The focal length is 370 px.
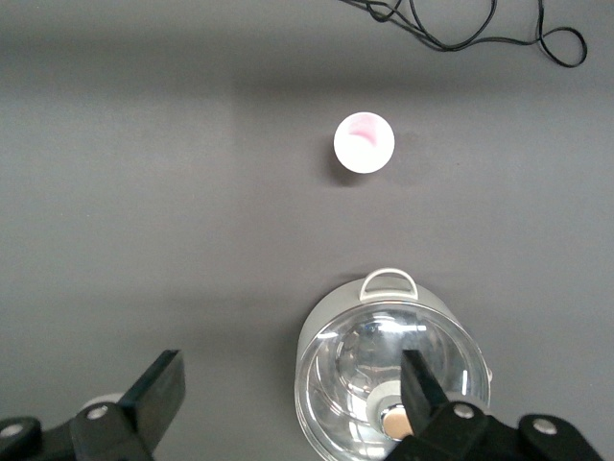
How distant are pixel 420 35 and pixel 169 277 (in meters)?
0.527

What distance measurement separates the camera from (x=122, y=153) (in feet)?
1.863

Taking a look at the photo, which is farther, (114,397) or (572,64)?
(114,397)

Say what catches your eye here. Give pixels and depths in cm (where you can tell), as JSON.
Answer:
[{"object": "big pot", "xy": [394, 385]}, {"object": "pink cup", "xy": [364, 143], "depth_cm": 53.9}]

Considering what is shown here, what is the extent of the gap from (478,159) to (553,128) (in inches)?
4.63

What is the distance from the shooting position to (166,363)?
0.453ft

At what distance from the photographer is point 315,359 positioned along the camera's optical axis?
1.551 ft

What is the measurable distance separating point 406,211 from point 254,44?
336 millimetres

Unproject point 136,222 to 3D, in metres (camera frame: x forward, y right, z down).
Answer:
(0.578, -0.271, -0.015)

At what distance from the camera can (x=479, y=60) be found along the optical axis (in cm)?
53.8

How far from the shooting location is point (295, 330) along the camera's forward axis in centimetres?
58.9

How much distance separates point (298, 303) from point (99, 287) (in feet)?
1.054

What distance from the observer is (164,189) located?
0.571 meters

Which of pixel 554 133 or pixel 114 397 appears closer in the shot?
pixel 554 133

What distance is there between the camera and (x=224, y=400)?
60.5 centimetres

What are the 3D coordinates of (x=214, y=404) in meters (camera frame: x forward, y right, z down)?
(0.606, -0.157, 0.284)

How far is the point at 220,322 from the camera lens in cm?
59.1
